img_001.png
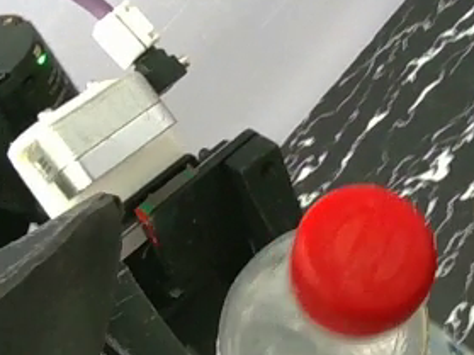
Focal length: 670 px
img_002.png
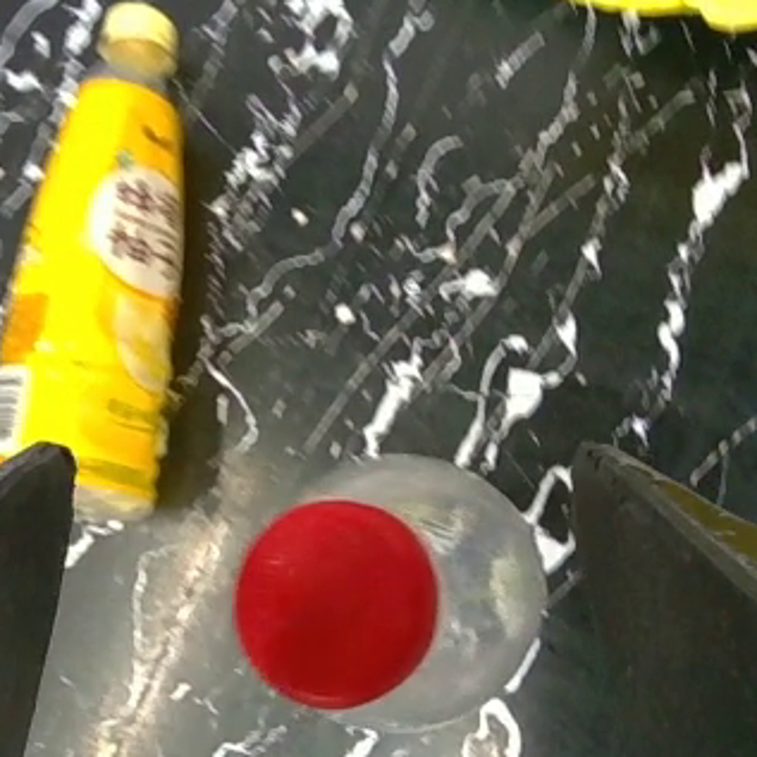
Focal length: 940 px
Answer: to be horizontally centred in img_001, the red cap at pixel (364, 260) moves left.
